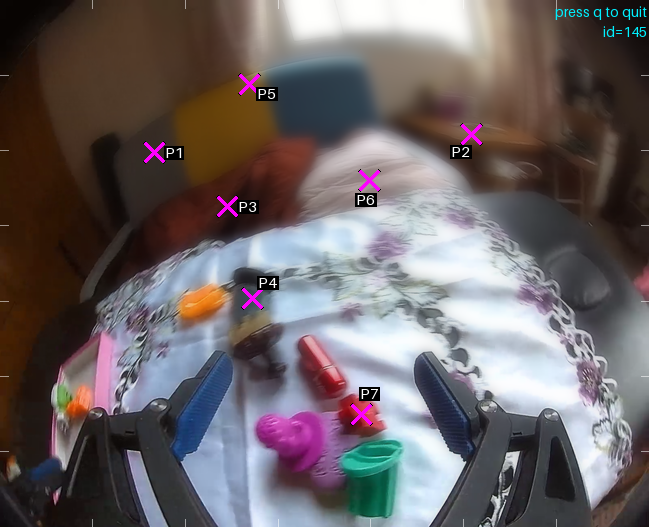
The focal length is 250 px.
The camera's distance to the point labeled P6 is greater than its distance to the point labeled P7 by 0.340 meters.
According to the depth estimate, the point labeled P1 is 0.716 meters from the camera.
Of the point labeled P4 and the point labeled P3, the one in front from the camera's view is the point labeled P4.
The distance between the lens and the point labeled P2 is 0.650 meters.
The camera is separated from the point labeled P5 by 0.647 meters.
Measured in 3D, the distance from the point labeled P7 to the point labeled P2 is 0.931 meters.
